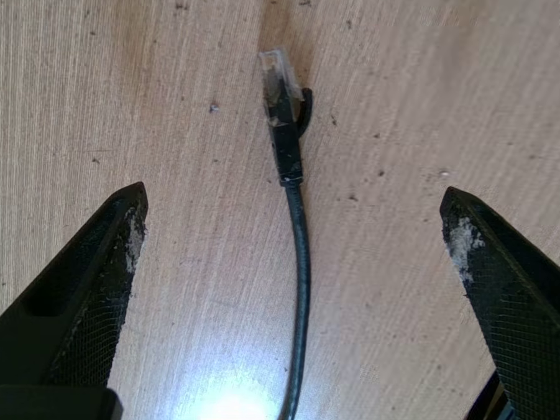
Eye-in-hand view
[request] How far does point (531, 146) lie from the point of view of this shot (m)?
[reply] Roughly 0.142 meters
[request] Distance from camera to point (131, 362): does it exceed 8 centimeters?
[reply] Yes
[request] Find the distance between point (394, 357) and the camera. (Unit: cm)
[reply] Roughly 17.5 centimeters
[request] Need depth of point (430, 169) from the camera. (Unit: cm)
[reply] Roughly 14.3 centimeters
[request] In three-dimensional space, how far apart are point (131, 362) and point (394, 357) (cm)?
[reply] Roughly 11.2 centimeters
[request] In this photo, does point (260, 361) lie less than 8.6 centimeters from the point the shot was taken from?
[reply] No
